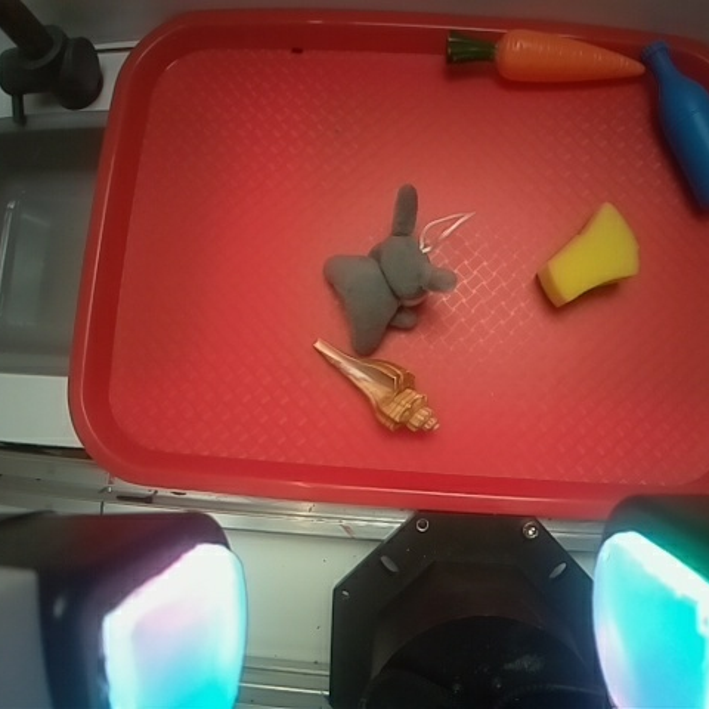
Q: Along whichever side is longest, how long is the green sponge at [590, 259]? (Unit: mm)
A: About 60 mm.
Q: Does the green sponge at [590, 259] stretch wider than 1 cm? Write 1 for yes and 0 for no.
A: 1
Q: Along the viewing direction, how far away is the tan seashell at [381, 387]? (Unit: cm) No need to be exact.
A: About 27 cm.
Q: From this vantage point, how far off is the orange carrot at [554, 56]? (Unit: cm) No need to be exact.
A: About 29 cm.
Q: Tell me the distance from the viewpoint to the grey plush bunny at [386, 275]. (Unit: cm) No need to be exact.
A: About 26 cm.
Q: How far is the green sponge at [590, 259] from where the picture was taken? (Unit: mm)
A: About 266 mm.
